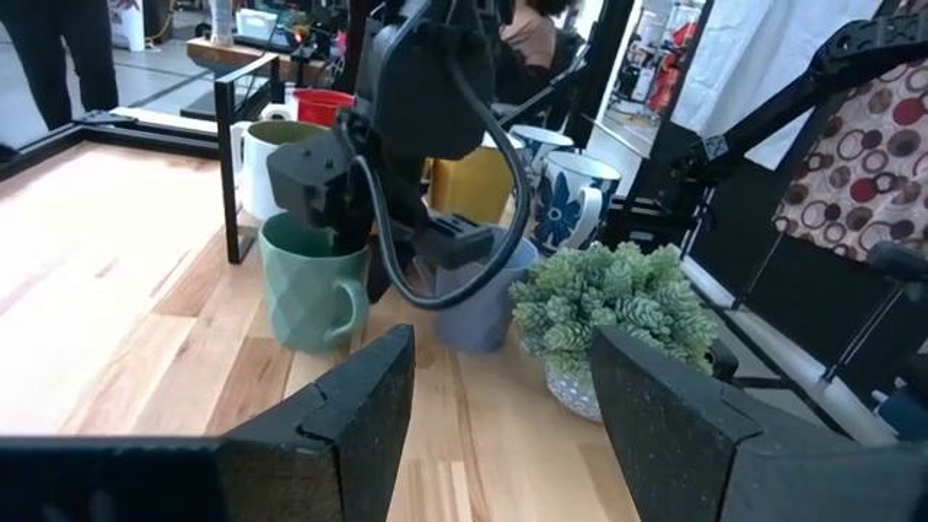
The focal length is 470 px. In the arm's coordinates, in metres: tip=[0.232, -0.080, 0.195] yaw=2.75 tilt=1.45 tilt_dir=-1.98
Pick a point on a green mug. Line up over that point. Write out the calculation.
Green mug: at (313, 283)
Spot straight below the gripper: below the picture
Gap right in the picture ≈ -0.105 m
Gap up in the picture ≈ 0.222 m
Picture right, in the arm's axes = (cos(yaw), sin(yaw)) = (cos(2.75), sin(2.75)) = (-0.924, 0.382)
Picture up, in the arm's axes = (-sin(yaw), cos(yaw)) = (-0.382, -0.924)
Move = gap right × picture right + gap up × picture up = -0.105 × (-0.924, 0.382) + 0.222 × (-0.382, -0.924) = (0.012, -0.245) m
Goal = tip + move = (0.232, -0.080) + (0.012, -0.245) = (0.244, -0.325) m
Distance to move = √(0.012² + (-0.245)²) = 0.245 m
Lined up to begin with (within 0.02 m)? 0.245 ≥ 0.02, so no
